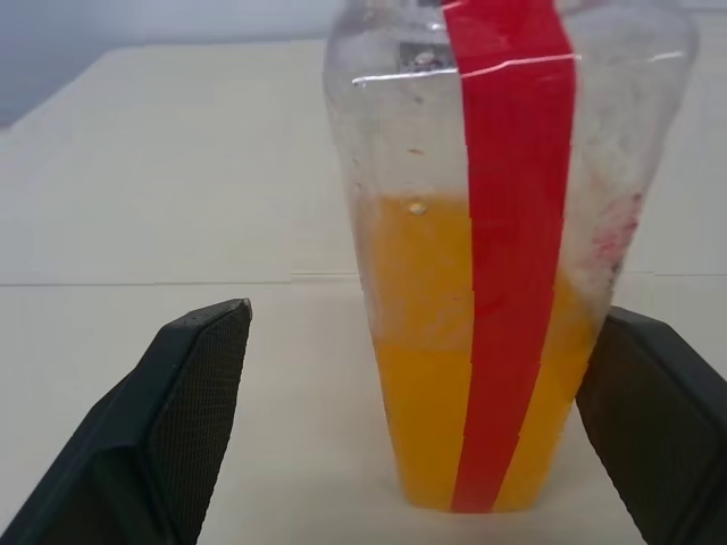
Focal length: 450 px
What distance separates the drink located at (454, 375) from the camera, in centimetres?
8.0 cm
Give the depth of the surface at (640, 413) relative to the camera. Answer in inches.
2.8 in
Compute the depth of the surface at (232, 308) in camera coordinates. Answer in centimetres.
9.2 cm
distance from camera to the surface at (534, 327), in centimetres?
7.2 cm
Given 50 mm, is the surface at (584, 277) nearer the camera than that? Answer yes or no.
no
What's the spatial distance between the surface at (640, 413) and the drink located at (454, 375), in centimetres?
2.9 cm
